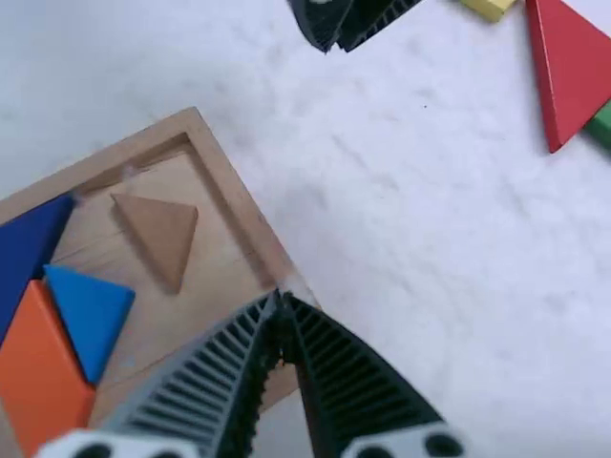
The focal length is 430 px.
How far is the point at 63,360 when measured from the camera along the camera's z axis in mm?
143

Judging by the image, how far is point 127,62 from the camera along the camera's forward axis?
0.579 feet

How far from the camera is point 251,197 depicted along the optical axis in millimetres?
162

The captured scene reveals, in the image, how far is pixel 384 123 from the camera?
17.5 centimetres

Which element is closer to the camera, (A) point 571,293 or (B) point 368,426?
(B) point 368,426

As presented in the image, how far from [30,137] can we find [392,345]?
0.16m

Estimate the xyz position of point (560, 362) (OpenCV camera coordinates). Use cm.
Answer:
(9.7, 5.1, 15.9)

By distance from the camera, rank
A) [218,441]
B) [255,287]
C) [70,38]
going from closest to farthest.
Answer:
[218,441] → [255,287] → [70,38]

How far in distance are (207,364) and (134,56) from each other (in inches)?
5.34

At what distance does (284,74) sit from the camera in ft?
0.58

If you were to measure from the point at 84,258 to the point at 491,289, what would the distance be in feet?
0.49

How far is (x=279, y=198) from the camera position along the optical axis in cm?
16.7

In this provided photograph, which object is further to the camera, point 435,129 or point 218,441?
point 435,129

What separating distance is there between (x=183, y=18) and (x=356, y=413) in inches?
6.56

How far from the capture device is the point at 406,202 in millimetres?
168

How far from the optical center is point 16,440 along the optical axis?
142mm

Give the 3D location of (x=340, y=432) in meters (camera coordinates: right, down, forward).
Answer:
(0.008, 0.039, 0.082)

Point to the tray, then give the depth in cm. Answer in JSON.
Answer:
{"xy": [234, 204], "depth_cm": 16.2}
